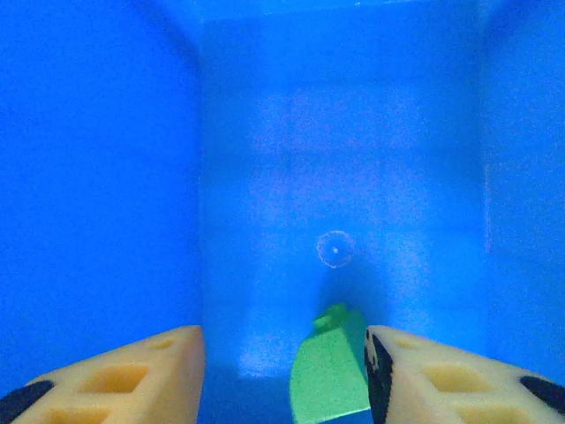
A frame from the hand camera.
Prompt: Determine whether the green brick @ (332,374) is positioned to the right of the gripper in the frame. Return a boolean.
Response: true

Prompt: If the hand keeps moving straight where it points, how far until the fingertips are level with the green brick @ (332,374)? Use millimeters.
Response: About 16 millimeters along the axis.

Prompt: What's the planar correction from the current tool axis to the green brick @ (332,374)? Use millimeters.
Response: It's 17 millimeters right and 31 millimeters down in the gripper's frame.

